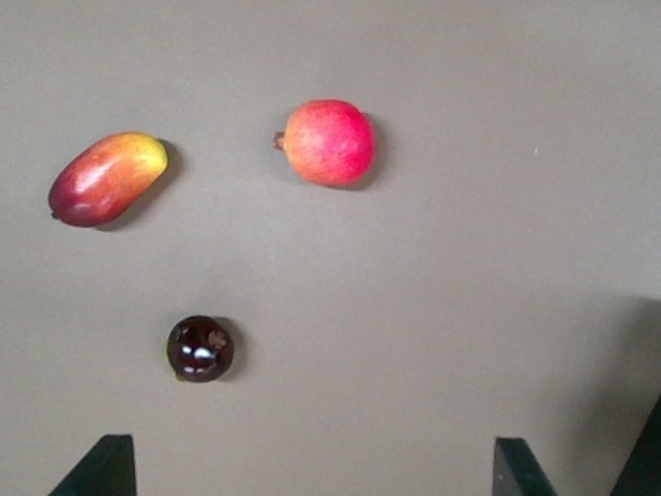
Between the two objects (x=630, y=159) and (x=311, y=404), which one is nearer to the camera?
(x=630, y=159)

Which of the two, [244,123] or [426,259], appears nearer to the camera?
[426,259]

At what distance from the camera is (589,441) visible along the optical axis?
525 millimetres

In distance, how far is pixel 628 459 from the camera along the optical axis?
51.9 centimetres

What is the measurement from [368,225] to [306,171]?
84mm

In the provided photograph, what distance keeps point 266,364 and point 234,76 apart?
11.02 inches

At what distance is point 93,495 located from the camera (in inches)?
5.11

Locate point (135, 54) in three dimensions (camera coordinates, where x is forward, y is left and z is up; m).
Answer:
(0.612, 0.195, 0.195)

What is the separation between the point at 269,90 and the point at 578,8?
0.292 metres

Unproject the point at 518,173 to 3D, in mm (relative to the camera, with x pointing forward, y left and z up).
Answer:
(538, -169, 67)

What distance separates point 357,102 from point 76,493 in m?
0.487

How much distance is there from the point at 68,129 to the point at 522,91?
0.448 m

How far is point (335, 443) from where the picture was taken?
1.866 feet

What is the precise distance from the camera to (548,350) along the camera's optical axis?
1.747ft

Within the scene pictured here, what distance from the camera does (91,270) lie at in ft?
2.030

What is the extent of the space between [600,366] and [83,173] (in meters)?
0.493

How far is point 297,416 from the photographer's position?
22.66 inches

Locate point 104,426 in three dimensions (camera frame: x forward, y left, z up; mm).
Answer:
(614, 225, -177)

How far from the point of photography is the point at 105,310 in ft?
2.018

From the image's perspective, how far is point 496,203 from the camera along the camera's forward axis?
1.777 ft
